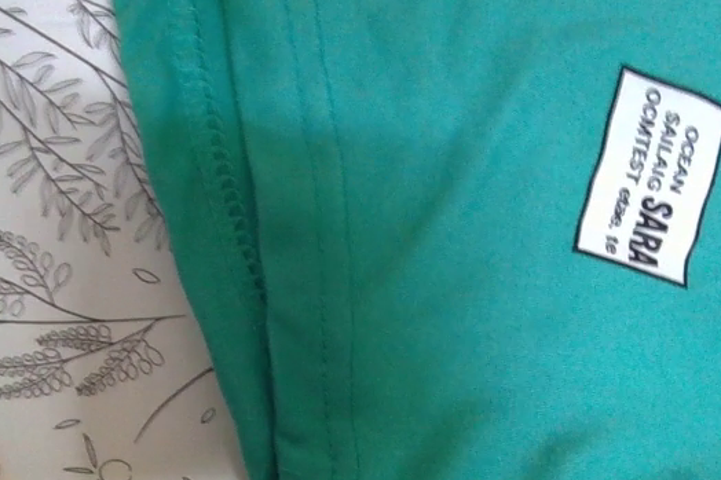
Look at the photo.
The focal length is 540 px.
[INFO] the tag seen at (663, 134) estimated length (cm): 4.8
[INFO] estimated depth of the teal cloth seen at (373, 157) (cm): 12.3
[INFO] the tag seen at (663, 134) depth estimate (cm): 13.6
